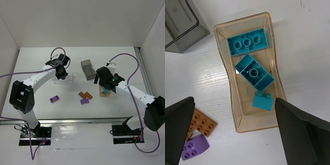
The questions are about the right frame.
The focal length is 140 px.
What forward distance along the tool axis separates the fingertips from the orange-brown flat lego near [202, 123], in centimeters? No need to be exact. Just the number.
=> 3
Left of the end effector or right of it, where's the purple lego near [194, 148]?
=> left
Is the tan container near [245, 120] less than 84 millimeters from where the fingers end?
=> nope
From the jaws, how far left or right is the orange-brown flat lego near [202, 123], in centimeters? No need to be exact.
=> left by 6
